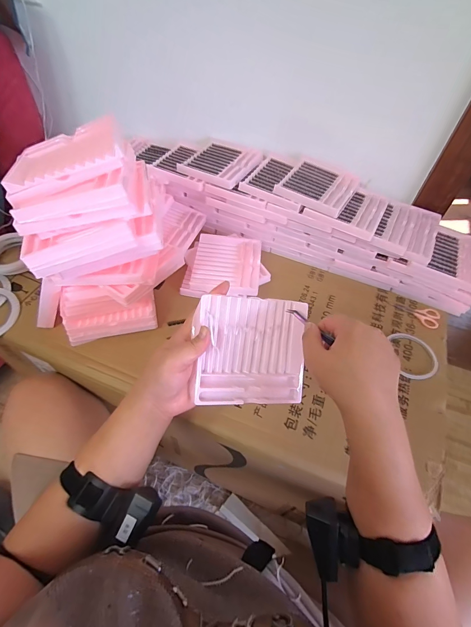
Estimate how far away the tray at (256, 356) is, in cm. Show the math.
Opposite edges: (191, 332), (304, 332)
True span ≈ 14.1 cm
Span in pixels = 304 - 191 = 113 px
Focal length ≈ 320 px
Depth = focal length * true span / span in pixels = 320 * 14.1 / 113 = 39.9 cm
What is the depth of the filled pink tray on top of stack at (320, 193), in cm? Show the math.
Opposite edges: (273, 191), (357, 181)
True span ≈ 16.7 cm
Span in pixels = sqrt((357 - 273)^2 + (191 - 181)^2) = 85 px
Depth = focal length * true span / span in pixels = 320 * 16.7 / 85 = 62.9 cm
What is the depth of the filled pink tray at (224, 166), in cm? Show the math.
Opposite edges: (176, 169), (261, 155)
True span ≈ 18.4 cm
Span in pixels = sqrt((261 - 176)^2 + (169 - 155)^2) = 86 px
Depth = focal length * true span / span in pixels = 320 * 18.4 / 86 = 68.5 cm
